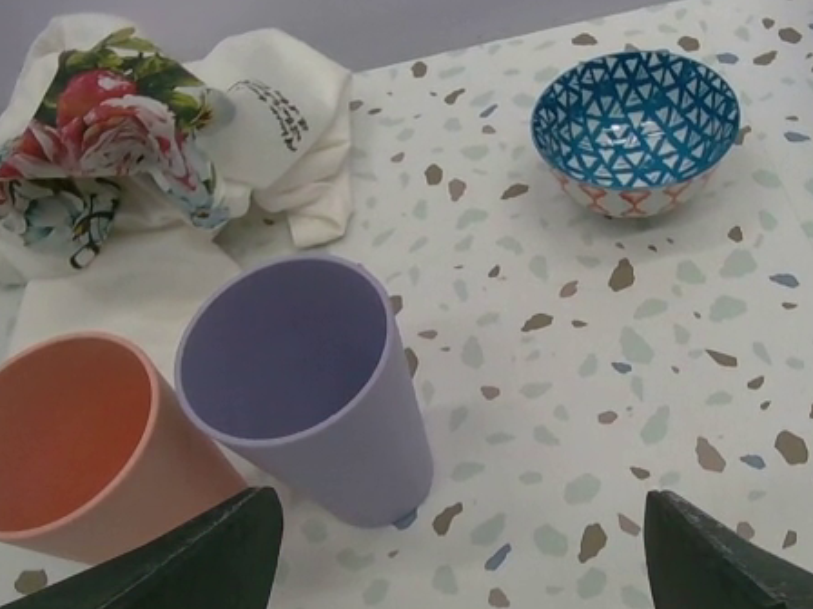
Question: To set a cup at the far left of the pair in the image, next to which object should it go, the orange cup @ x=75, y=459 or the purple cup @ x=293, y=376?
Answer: The orange cup

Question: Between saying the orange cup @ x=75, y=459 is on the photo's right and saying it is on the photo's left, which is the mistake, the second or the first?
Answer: The first

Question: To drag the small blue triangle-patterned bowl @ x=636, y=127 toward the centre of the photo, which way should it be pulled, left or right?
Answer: Left

